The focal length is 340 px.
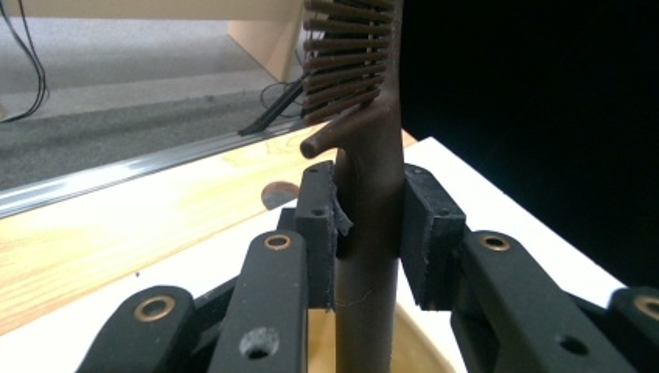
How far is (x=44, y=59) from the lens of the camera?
4.477ft

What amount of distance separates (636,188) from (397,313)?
3.189ft

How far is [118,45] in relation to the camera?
1599 millimetres

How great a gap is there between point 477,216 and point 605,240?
749 millimetres

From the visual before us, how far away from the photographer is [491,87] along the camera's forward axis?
1.032 metres

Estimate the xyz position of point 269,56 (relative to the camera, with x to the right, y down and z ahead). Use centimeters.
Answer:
(-32.9, -71.2, 184.4)

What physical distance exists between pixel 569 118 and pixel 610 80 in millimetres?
119

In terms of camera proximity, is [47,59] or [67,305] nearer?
[67,305]

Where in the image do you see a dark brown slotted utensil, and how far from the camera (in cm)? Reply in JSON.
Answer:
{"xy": [369, 255], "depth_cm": 9.5}

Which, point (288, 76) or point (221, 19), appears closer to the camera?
point (221, 19)

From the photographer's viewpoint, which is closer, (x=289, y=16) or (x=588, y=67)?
(x=588, y=67)

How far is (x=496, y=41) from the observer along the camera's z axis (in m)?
0.990

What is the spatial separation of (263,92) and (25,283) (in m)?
1.558

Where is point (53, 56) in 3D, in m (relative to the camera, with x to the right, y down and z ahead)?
(-1.150, -0.542, 1.394)

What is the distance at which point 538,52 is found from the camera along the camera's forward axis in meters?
0.911

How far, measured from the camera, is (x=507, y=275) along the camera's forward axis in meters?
0.063

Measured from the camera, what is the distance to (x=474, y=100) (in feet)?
3.552

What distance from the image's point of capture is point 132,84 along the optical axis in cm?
142.6
